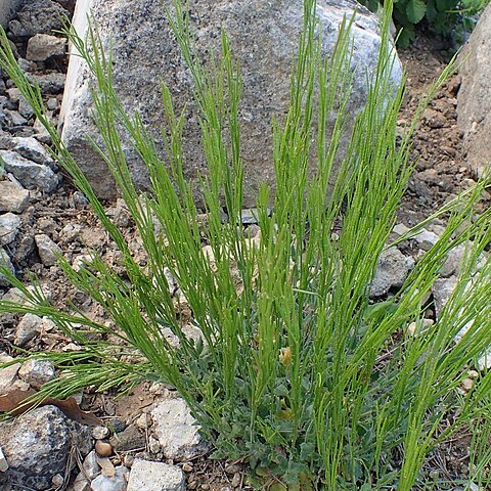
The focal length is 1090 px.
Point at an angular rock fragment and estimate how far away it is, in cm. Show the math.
Pixel: (177, 430)
Endpoints: (162, 400), (190, 457)
Span in the image = √((190 - 162)² + (457 - 400)²) = 64 px
True span ≈ 6.5 cm
Distance from the camera = focal length · true span / span in the image = 1090 · 6.5 / 64 = 110.7 cm
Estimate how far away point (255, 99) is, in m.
1.349
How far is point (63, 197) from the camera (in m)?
1.355
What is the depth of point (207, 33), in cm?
133.0
